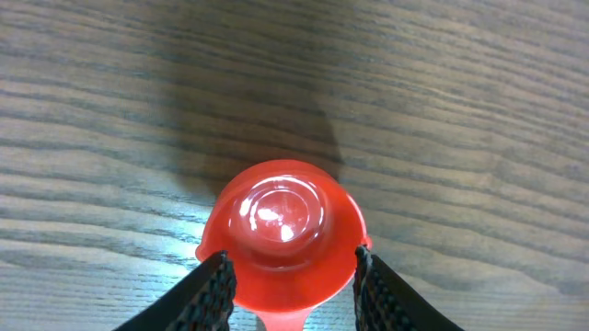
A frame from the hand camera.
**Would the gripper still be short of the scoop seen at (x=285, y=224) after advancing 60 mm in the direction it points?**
No.

